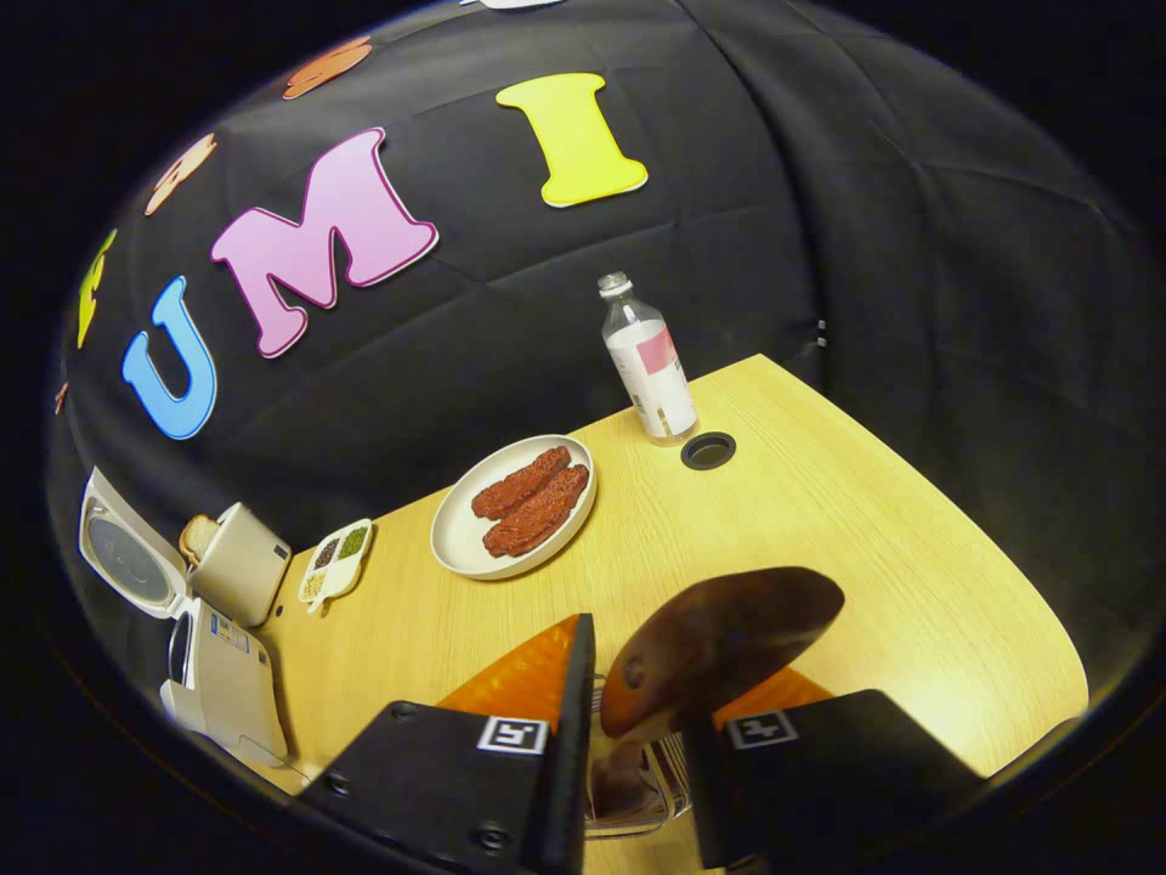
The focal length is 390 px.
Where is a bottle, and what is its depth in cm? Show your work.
Location: (635, 332)
Opposite edges: (617, 369), (673, 346)
Apparent span = sqrt((673 - 617)^2 + (369 - 346)^2) = 61 px
Actual span ≈ 5.9 cm
Depth = focal length * actual span / apparent span = 390 * 5.9 / 61 = 37.7 cm
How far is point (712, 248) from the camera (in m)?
0.592
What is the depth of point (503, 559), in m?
0.356
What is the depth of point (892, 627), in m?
0.177
